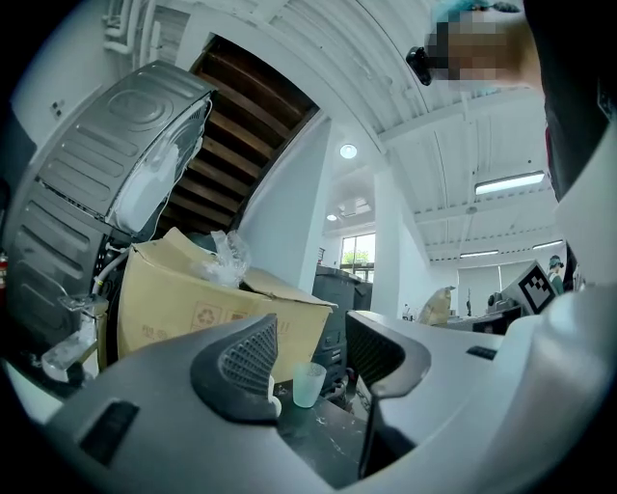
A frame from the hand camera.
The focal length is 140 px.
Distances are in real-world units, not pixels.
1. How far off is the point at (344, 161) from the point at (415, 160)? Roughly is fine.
128 cm
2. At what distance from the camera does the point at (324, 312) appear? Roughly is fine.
42 cm
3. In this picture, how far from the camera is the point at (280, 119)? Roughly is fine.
123 cm
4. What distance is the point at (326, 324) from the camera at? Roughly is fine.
89 cm
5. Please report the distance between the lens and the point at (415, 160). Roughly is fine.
162 cm
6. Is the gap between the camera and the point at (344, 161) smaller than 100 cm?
no
